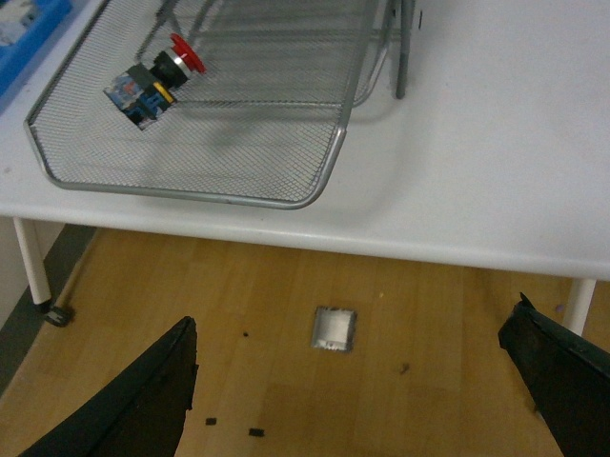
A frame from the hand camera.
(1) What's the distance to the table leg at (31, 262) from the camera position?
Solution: 1.170 meters
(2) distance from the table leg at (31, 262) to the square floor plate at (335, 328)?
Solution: 0.957 meters
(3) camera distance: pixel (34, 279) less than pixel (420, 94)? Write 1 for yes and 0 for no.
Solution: 0
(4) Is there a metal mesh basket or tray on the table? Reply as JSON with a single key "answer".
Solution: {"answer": "yes"}
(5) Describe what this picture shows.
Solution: A wrist or gripper camera looks down at a white table holding a mesh metal tray with a push-button switch in it, with a brown floor below and dark gripper fingers at the bottom corners.
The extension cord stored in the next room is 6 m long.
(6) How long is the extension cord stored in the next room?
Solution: The extension cord is 6 m long.
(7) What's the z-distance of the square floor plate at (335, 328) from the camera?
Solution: 1.075 meters
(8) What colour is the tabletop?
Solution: The tabletop is white.
